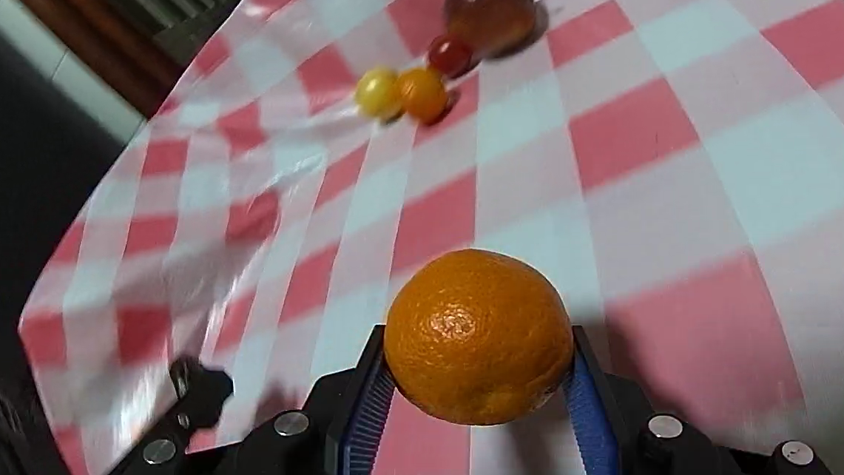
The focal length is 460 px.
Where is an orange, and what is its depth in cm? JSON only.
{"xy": [478, 339], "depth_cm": 9.9}
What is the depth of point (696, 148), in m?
0.172
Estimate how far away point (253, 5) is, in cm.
37.4
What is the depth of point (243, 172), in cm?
42.6
